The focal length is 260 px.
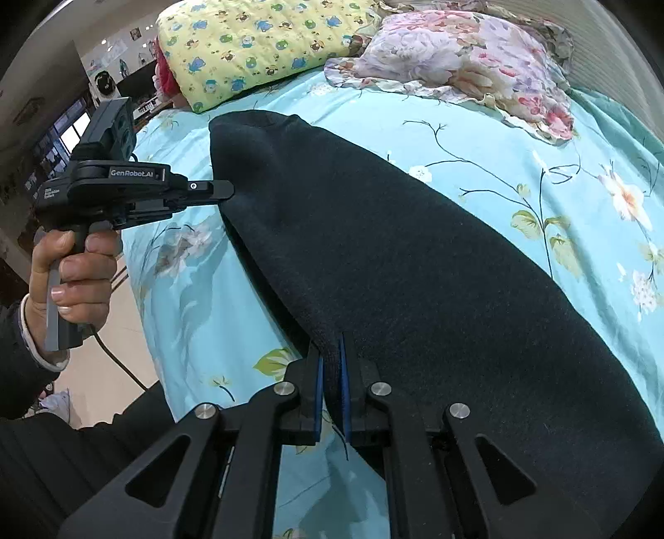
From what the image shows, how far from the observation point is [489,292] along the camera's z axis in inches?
4.78

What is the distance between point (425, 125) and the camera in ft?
0.886

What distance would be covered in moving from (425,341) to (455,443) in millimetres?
70

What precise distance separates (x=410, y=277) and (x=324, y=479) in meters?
0.127

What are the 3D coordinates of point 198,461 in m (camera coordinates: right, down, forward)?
(-0.032, 0.046, 0.044)

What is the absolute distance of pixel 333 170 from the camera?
20.3 centimetres

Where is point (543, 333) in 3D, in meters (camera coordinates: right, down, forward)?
(0.114, 0.032, 0.098)

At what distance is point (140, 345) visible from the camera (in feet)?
3.313

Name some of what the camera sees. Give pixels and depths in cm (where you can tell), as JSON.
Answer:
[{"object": "pants", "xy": [394, 257], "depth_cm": 15.2}, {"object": "yellow patterned pillow", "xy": [257, 41]}]

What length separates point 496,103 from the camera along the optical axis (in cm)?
25.4

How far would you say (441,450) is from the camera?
59 millimetres

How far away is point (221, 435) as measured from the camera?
0.203 ft

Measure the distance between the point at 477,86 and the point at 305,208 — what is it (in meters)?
0.353

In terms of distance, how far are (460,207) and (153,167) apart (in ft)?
0.710

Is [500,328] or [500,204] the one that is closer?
[500,328]

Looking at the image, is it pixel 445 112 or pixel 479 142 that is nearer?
pixel 479 142

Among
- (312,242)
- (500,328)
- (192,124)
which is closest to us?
(500,328)

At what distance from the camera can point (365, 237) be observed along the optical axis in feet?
0.542
